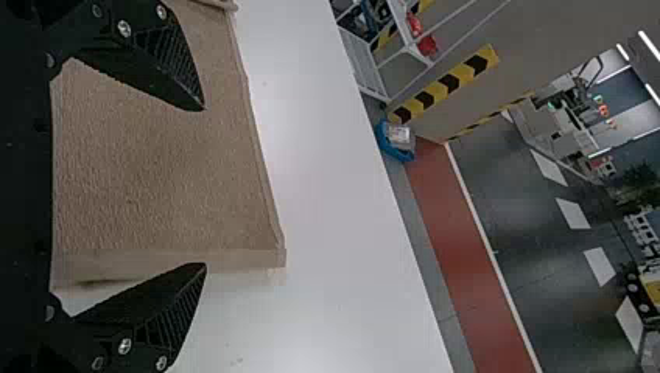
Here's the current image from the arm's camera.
| the towel seen at column 154, row 170 → point column 310, row 112 length | 0.22 m |
| point column 615, row 339 camera distance | 4.39 m |
| line length point column 307, row 122 to point column 615, row 339 | 5.83 m |
| range delta point column 307, row 122 minus the towel seen at column 154, row 170 | 0.17 m |
| point column 310, row 112 z distance from camera | 0.43 m |
| dist point column 494, row 260 to point column 545, row 317 | 0.87 m |
| point column 545, row 317 observed depth | 3.04 m |
| point column 621, row 184 depth (from camera) | 11.37 m |
